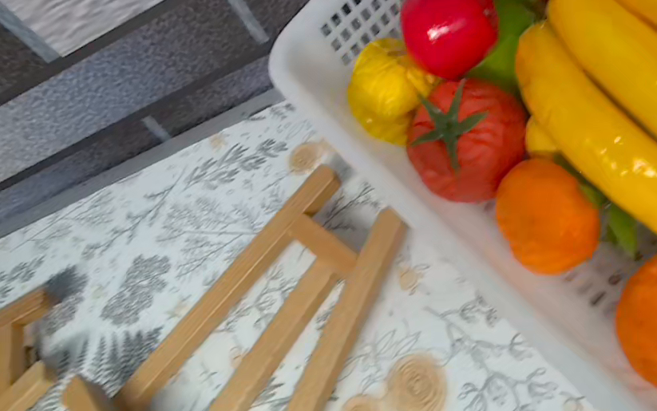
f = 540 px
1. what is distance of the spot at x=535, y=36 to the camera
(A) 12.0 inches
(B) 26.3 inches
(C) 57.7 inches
(A) 12.0 inches
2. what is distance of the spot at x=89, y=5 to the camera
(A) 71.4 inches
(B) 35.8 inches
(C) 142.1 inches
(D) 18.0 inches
(D) 18.0 inches
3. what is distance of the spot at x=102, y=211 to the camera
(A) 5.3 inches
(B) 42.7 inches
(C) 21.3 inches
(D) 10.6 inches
(C) 21.3 inches
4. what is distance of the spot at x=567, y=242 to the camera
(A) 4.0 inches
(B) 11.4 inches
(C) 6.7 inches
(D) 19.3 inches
(B) 11.4 inches
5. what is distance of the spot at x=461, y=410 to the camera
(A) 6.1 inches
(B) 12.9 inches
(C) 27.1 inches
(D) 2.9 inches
(B) 12.9 inches
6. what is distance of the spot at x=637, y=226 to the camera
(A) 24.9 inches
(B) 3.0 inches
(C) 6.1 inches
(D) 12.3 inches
(D) 12.3 inches
